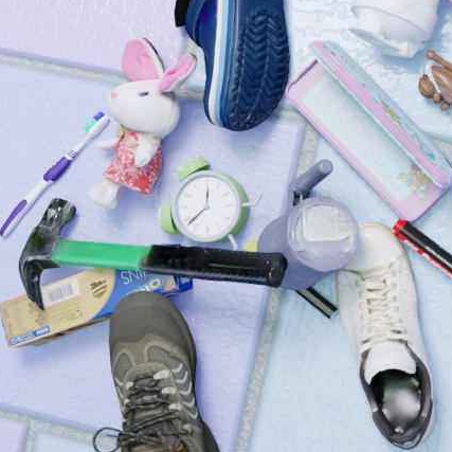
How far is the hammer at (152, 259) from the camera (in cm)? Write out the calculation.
Edges: (21, 279), (284, 256)
True size across the view ≈ 27.8 cm
Apparent size = sqrt((284 - 21)^2 + (279 - 256)^2) = 264 px
Focal length ≈ 970 px
Depth = focal length * true size / apparent size = 970 * 27.8 / 264 = 102.1 cm
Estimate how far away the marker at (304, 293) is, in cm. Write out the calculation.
Edges: (247, 243), (334, 314)
True size across the view ≈ 12.4 cm
Apparent size = sqrt((334 - 247)^2 + (314 - 243)^2) = 112 px
Depth = focal length * true size / apparent size = 970 * 12.4 / 112 = 107.4 cm
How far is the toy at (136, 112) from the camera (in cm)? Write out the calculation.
Edges: (152, 45), (104, 207)
True size across the view ≈ 18.9 cm
Apparent size = sqrt((152 - 104)^2 + (207 - 45)^2) = 169 px
Depth = focal length * true size / apparent size = 970 * 18.9 / 169 = 108.5 cm
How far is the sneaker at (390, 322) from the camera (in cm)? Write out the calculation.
Edges: (366, 223), (404, 449)
True size across the view ≈ 24.0 cm
Apparent size = sqrt((404 - 366)^2 + (449 - 223)^2) = 229 px
Depth = focal length * true size / apparent size = 970 * 24.0 / 229 = 101.7 cm
